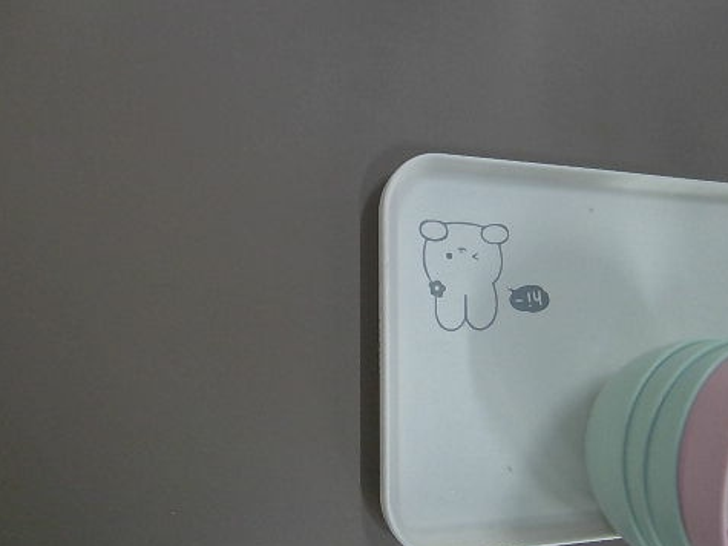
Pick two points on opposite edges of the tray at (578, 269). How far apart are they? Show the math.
Physical size ≈ 22.3 cm
Opposite edges: (575, 167), (575, 542)
Size in the image = 542 − 167 = 375 px
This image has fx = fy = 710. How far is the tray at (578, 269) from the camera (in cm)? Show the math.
Distance from the camera = focal length × physical size / size in the image = 710 × 22.3 / 375 = 42.2 cm
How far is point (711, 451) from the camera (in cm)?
32.5
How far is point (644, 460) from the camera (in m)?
0.356
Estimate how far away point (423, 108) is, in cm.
41.0
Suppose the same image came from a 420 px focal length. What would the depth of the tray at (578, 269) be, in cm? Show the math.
Distance from the camera = focal length × physical size / size in the image = 420 × 22.3 / 375 = 25.0 cm
